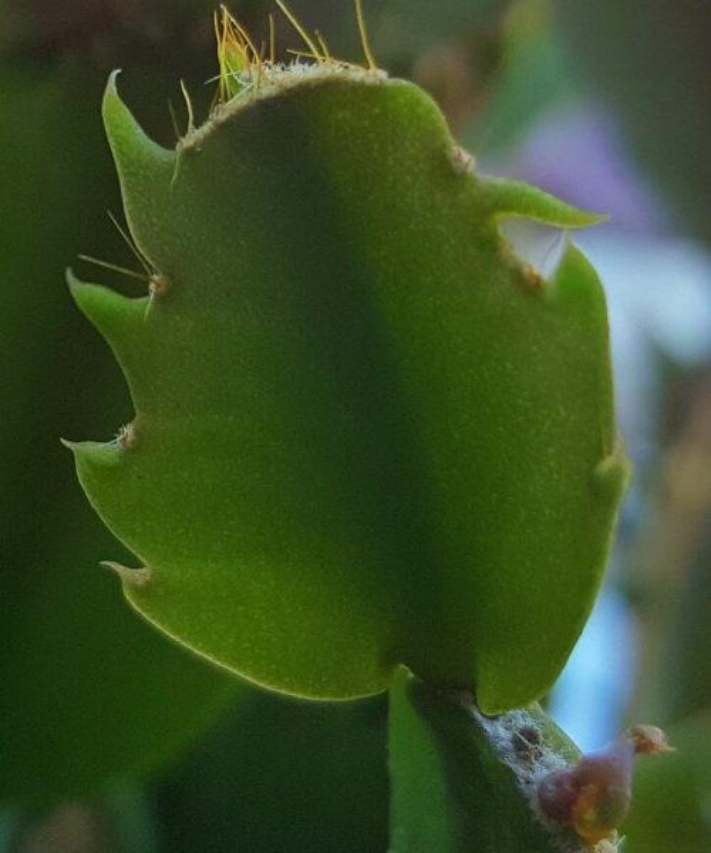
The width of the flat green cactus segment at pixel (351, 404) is 1.2in.
